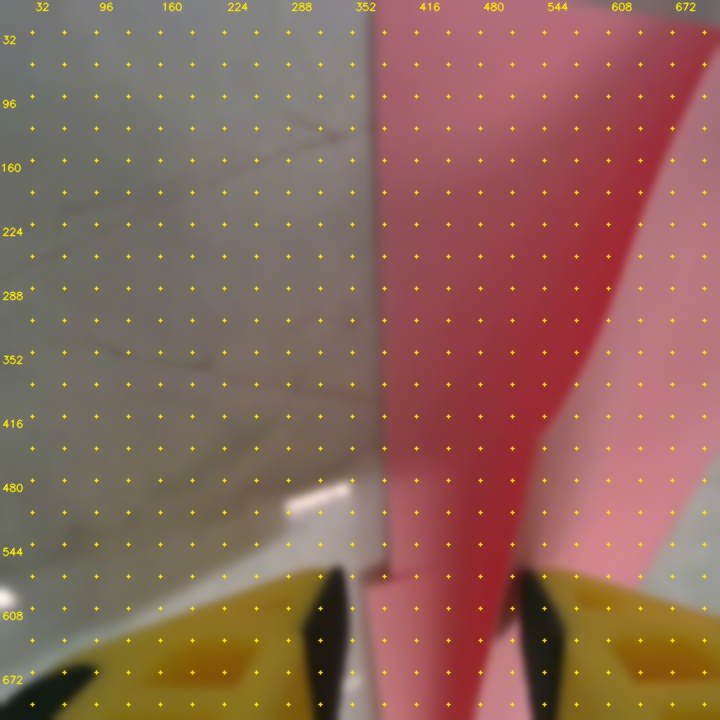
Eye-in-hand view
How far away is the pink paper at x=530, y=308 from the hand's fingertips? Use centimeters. The distance separating the pink paper at x=530, y=308 from the fingertips is 5.7 cm.
